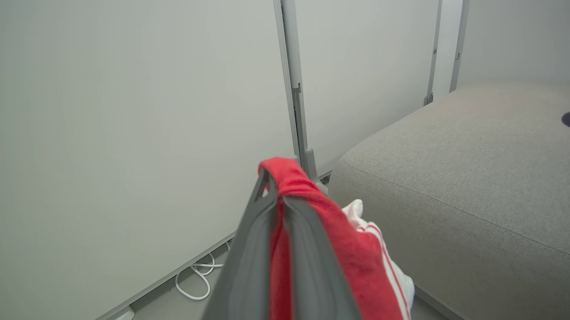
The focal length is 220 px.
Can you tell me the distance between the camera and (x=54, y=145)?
16.35 inches

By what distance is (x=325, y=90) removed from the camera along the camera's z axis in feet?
2.758

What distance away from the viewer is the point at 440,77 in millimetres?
1240

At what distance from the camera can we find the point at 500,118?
56.8 cm

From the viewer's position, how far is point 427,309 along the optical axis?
1.695 feet

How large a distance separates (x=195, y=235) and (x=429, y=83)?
1481 mm

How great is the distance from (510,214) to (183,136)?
685mm

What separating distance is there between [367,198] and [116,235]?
2.049 feet

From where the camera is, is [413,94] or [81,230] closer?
[81,230]

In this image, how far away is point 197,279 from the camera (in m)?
0.698

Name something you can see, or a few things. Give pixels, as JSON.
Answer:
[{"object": "red clothing", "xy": [352, 253]}]

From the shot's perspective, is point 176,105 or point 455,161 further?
point 176,105

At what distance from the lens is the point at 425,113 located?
71.5 cm

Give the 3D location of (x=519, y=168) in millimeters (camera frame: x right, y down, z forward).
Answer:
(440, 28, 390)

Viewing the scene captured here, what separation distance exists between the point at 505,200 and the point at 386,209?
0.642 ft

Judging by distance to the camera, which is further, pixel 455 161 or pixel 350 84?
pixel 350 84

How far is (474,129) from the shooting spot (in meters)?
0.544

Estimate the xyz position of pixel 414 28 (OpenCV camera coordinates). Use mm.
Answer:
(635, -619, 1047)
